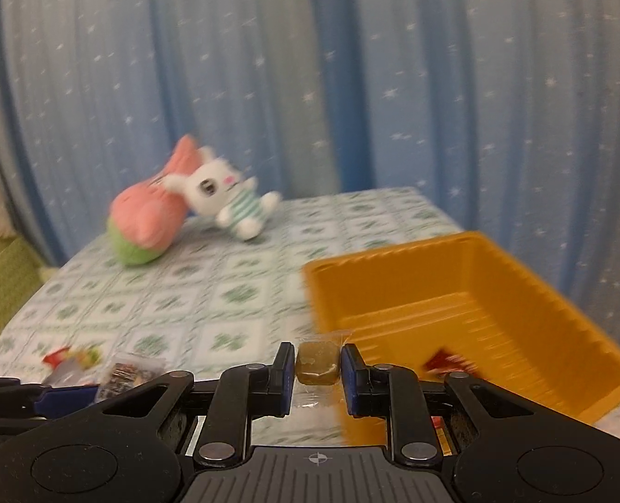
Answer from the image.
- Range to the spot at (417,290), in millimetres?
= 368
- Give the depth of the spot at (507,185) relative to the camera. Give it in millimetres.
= 724
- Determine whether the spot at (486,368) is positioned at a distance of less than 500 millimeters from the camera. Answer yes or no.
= yes
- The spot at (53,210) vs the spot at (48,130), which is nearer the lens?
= spot at (48,130)
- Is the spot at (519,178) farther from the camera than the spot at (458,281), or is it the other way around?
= spot at (519,178)
